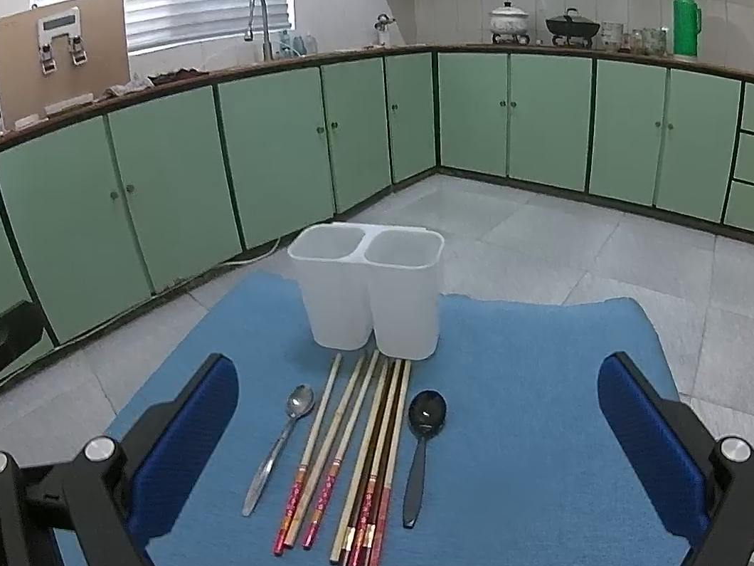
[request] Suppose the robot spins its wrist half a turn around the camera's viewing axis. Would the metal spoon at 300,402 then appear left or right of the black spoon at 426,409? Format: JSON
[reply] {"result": "right"}
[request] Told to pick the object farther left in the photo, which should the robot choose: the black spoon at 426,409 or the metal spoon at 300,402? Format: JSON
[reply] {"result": "the metal spoon"}
